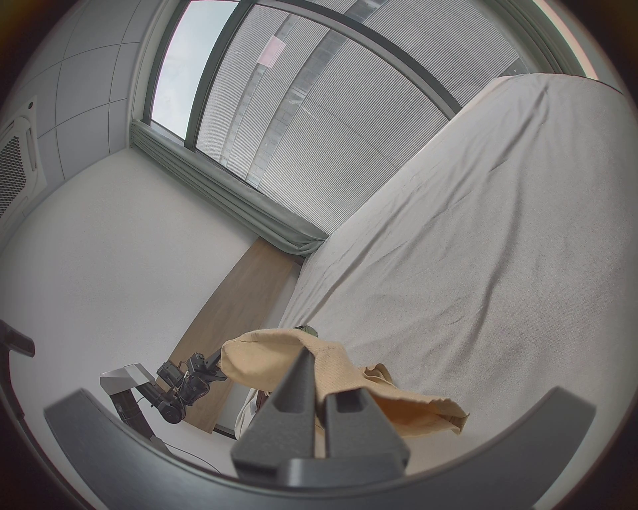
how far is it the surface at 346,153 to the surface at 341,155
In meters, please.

0.04 meters

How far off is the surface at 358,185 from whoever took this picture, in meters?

1.21 meters

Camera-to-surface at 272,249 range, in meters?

1.50 meters

